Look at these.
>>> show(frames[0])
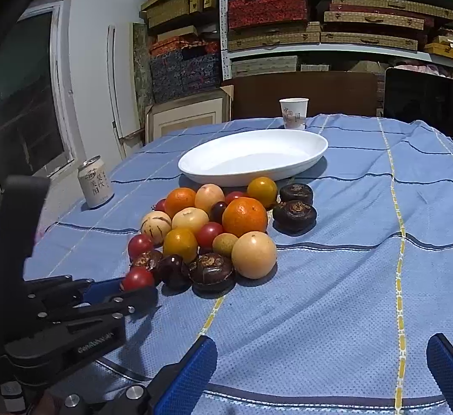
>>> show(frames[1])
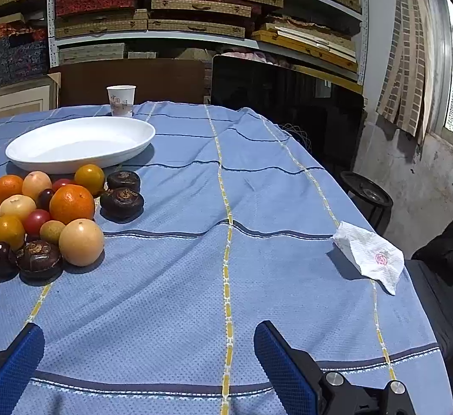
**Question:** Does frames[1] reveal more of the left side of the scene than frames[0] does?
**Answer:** No

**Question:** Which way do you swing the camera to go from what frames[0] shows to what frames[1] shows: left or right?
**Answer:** Right

